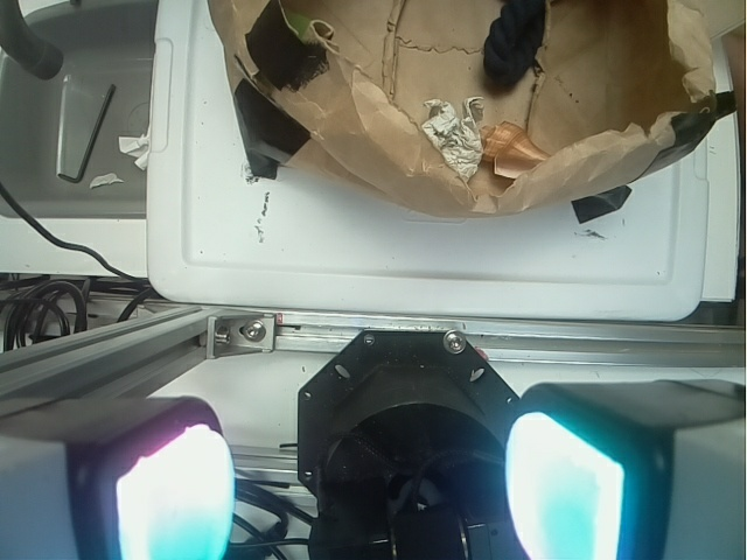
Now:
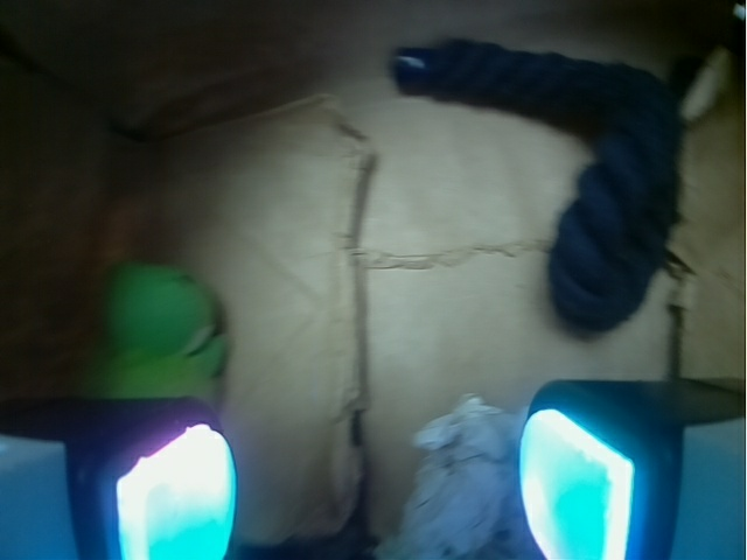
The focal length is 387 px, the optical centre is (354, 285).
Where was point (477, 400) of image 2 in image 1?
[444, 110]
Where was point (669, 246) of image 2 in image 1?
[536, 57]
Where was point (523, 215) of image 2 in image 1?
[476, 35]
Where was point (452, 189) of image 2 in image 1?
[446, 16]
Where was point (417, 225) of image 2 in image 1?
[426, 30]
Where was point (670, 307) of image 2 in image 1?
[531, 89]
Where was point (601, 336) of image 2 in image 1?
[500, 93]
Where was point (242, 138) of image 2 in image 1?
out of view
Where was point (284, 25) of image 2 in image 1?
out of view
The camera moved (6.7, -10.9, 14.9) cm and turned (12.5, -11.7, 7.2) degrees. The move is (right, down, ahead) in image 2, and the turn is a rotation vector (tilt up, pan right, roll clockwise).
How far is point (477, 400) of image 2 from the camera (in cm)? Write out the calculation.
In image 1: (444, 110)
Lens distortion: small
With the camera's turn undone = (444, 110) rotated by (-12.5, 11.7, -7.2) degrees = (504, 182)
Parallax in y = 182 − 400 = -218 px
Pixels from centre = 182 − 285 = -103 px
Depth = (focal length × move down − pixels from centre × move ahead) / parallax = (387 × (-10.9) − (-103) × 14.9) / (-218) = (-4218.3 − (-1534.7)) / (-218) = -2683.6 / (-218) = 12.3 cm
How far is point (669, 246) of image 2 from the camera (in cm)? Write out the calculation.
In image 1: (536, 57)
Lens distortion: too large to triangulate
Depth by eye ≈ 11.3 cm
